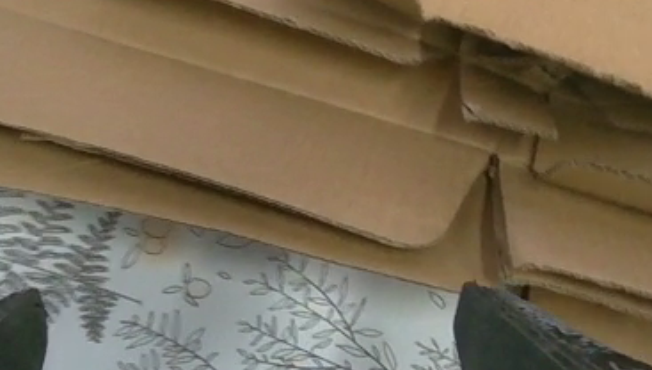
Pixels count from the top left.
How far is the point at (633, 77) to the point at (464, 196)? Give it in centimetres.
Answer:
5.5 cm
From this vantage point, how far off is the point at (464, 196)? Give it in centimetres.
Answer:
21.2 cm
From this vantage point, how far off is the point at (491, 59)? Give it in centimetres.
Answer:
22.6 cm
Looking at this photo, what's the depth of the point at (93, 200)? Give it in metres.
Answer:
0.194 m
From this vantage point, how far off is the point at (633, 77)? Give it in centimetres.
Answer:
21.4 cm
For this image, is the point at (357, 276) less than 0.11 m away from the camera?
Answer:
no
